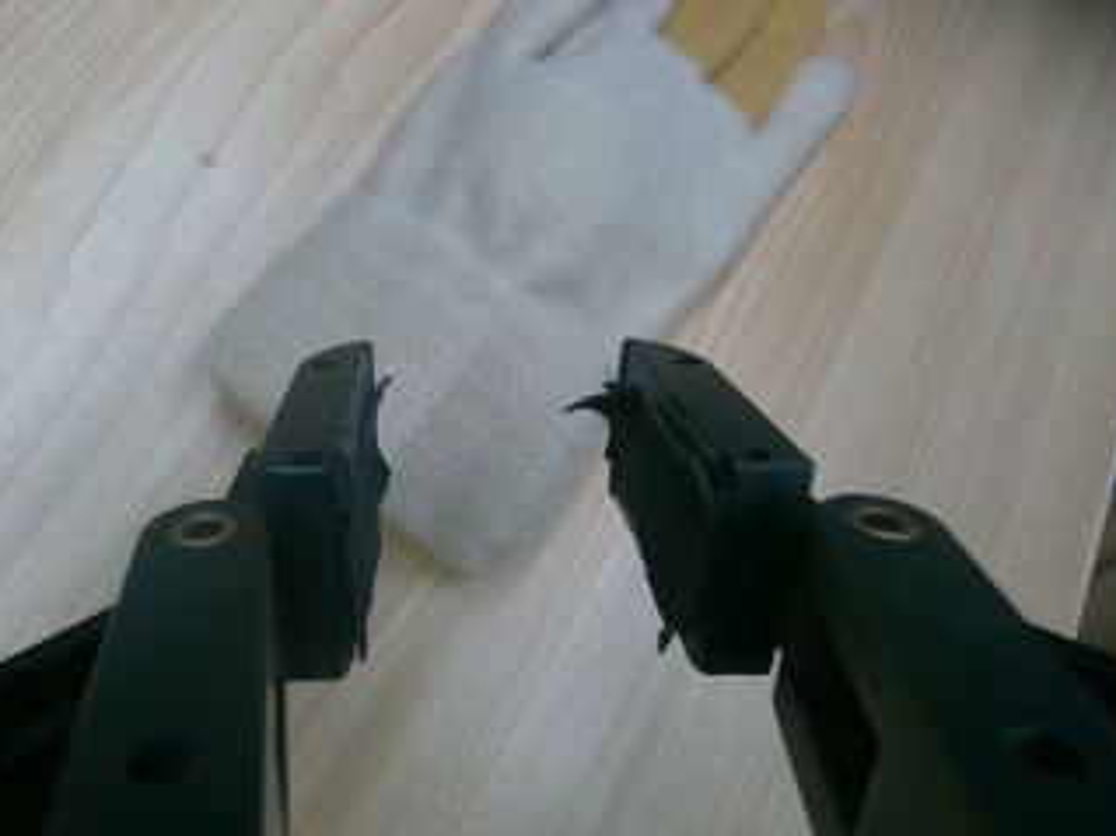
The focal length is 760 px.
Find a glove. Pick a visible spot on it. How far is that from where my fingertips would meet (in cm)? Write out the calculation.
Where the fingertips would meet: pixel (515, 433), depth ≈ 11.2 cm
Glove: pixel (564, 197), depth ≈ 15.7 cm
Ahead = object depth - fingertip depth = 15.7 - 11.2 = 4.5 cm
Right of the fingertips ≈ 1.4 cm
Down from the fingertips ≈ -4.8 cm
Straight-line distance = sqrt(ahead^2 + right^2 + down^2) = sqrt(4.5^2 + 1.4^2 + (-4.8)^2) = 6.7 cm
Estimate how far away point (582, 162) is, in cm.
16.0
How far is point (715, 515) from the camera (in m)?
0.08
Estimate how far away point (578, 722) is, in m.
0.15
